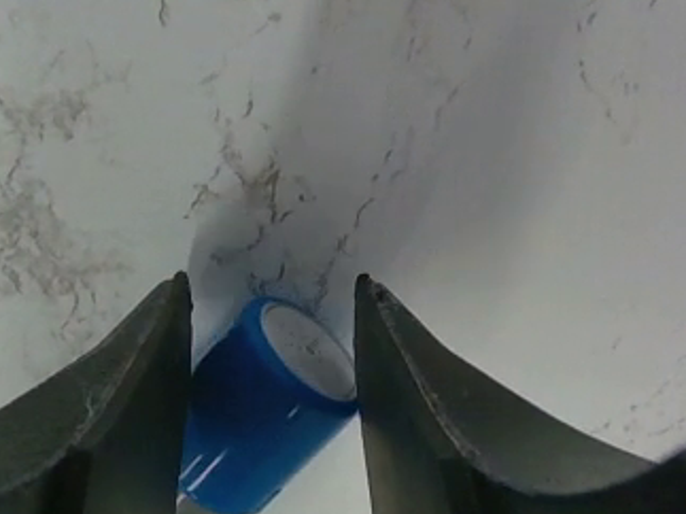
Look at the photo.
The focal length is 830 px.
The separation between the fingertips and the blue-capped cylinder measures 1.9 cm.
